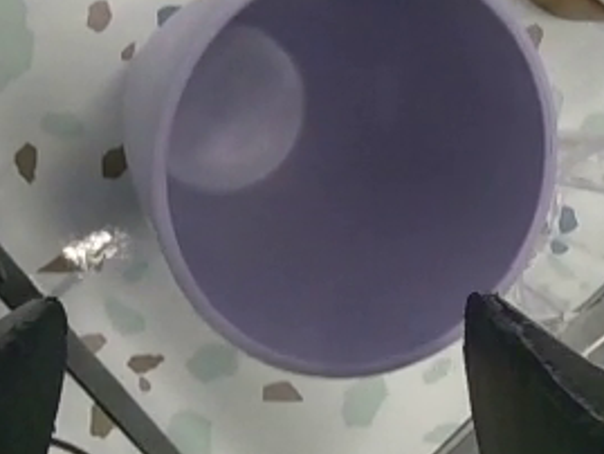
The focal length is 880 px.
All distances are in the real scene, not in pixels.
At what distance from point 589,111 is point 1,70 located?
0.620ft

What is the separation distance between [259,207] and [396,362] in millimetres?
90

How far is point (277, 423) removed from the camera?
0.281 m

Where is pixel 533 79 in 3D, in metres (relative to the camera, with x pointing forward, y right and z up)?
(0.162, 0.043, 0.028)

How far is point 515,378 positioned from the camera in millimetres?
117

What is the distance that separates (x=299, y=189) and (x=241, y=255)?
43 mm

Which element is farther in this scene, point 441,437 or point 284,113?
point 441,437

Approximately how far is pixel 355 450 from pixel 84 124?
13.9 cm

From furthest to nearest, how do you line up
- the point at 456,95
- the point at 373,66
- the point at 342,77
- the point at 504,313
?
the point at 342,77
the point at 373,66
the point at 456,95
the point at 504,313

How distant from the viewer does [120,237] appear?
0.251 m

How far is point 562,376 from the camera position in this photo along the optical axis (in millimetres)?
105

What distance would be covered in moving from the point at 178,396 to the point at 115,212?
0.060 meters

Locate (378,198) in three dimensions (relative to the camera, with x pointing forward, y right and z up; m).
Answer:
(0.212, 0.018, 0.007)

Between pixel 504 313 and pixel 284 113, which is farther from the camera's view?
pixel 284 113

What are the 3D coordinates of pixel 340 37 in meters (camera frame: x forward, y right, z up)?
(0.218, 0.010, 0.048)

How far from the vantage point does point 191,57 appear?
0.141 metres

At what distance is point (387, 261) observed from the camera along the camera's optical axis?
19.3 cm

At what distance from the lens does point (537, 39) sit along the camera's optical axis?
11.09 inches

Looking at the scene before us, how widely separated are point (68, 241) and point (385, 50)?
106mm

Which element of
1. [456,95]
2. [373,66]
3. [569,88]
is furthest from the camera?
[569,88]

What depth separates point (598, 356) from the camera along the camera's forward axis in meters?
0.314

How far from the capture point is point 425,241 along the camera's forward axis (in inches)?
7.42

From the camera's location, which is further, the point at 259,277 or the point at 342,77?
the point at 342,77
